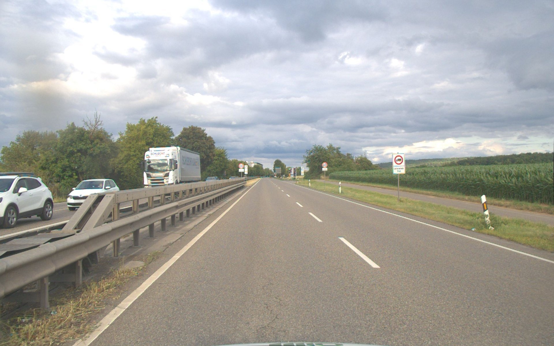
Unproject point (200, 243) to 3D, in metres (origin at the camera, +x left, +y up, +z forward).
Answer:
(1.78, -1.53, 10.20)

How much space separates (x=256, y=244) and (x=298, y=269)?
285 cm

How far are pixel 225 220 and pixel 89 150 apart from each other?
111 feet

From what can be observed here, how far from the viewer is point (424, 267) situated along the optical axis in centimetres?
787

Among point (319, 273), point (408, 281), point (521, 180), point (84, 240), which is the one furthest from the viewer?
point (521, 180)

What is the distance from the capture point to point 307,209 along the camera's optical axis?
2097 centimetres

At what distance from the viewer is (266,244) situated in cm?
1033

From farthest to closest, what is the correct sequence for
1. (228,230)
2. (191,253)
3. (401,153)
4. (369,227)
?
(401,153)
(369,227)
(228,230)
(191,253)

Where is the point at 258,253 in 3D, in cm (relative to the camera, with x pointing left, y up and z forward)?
(45, -153, 898)

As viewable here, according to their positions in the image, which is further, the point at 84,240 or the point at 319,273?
the point at 319,273

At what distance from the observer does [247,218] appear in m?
16.1

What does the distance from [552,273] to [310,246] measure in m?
4.45

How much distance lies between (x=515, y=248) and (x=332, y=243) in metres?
3.98

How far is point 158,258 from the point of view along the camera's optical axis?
27.2 feet

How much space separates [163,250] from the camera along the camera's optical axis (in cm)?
893

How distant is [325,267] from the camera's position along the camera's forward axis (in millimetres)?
7761

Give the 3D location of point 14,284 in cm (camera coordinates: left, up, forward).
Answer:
(240, -98, 419)

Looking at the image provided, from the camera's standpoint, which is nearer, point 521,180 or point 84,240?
point 84,240

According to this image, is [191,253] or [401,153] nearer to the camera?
[191,253]

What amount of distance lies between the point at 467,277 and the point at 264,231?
6285 mm

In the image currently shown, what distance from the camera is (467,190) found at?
3463cm

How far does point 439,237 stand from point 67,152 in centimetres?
4083

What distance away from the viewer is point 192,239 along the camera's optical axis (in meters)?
10.8
